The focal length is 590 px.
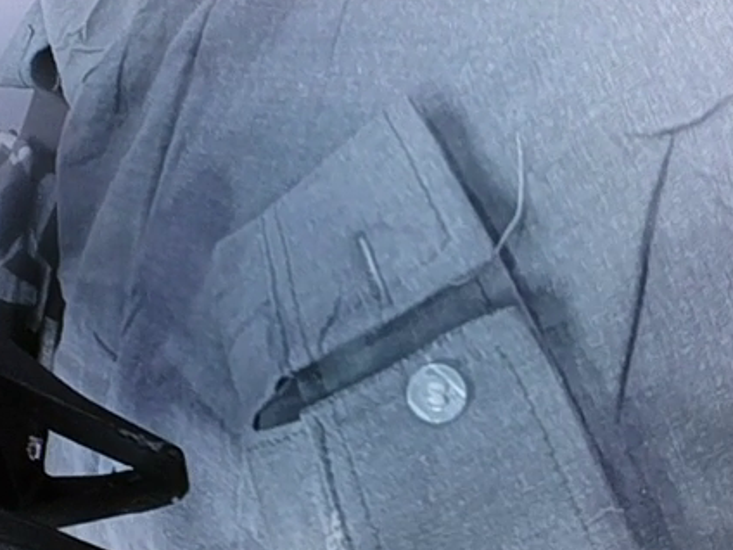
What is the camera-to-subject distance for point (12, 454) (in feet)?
0.486

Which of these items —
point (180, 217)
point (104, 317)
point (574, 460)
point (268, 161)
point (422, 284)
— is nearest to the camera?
point (574, 460)

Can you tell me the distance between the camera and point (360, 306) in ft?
0.401

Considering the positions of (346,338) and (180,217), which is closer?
(346,338)

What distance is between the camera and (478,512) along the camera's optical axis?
0.100m

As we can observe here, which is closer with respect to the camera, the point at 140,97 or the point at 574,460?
the point at 574,460

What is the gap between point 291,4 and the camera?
0.625 feet

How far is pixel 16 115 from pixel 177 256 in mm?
401

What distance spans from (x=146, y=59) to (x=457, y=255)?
0.210 metres

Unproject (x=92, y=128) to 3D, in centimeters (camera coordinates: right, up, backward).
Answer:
(-13.7, 7.4, -26.7)

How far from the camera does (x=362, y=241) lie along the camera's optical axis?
0.129 metres

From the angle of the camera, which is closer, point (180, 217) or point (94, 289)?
point (180, 217)

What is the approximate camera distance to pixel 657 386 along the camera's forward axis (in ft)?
0.310

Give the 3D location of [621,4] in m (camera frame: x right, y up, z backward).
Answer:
(0.054, 0.060, -0.111)

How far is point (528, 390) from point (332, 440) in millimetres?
41

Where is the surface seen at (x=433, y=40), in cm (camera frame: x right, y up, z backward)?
(1.6, 6.2, -14.6)

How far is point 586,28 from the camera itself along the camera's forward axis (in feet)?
0.378

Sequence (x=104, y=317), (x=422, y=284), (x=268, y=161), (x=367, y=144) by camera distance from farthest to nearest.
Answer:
(x=104, y=317) > (x=268, y=161) > (x=367, y=144) > (x=422, y=284)

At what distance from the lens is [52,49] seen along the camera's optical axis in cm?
32.0

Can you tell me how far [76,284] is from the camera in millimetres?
264

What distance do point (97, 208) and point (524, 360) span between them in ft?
0.732

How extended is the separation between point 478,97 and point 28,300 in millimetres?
256

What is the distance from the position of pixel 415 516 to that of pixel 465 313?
41 mm
